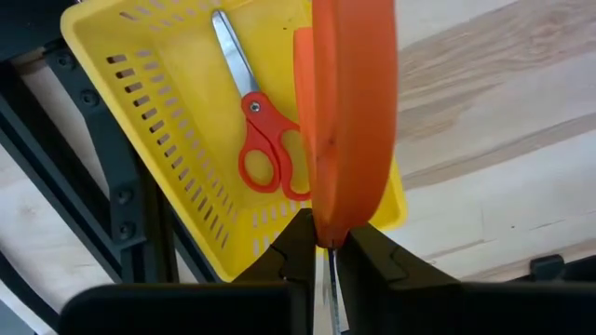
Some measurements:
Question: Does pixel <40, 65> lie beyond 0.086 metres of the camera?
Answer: yes

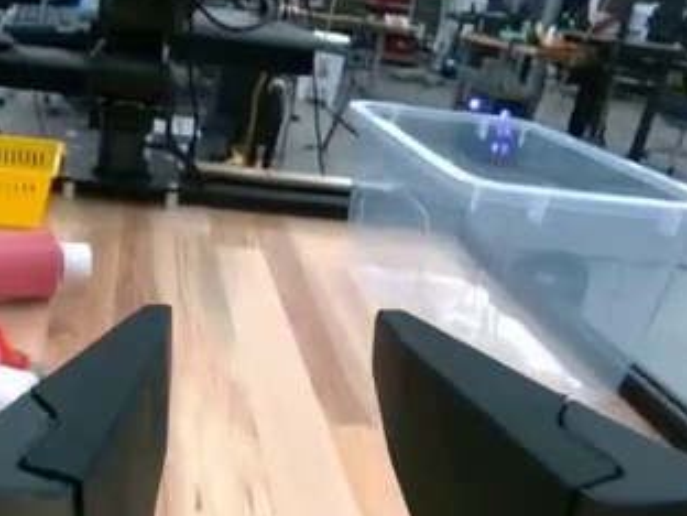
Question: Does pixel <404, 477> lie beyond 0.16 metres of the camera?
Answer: no

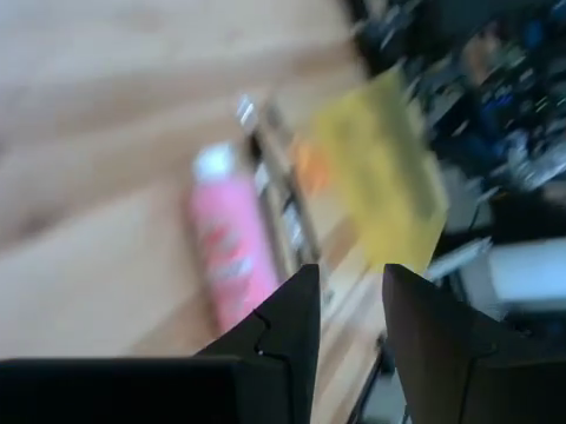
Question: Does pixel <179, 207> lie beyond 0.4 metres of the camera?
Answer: no

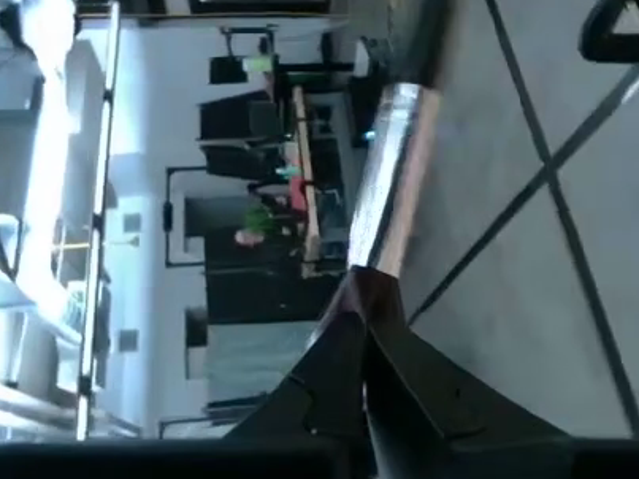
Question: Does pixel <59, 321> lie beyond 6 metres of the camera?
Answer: no

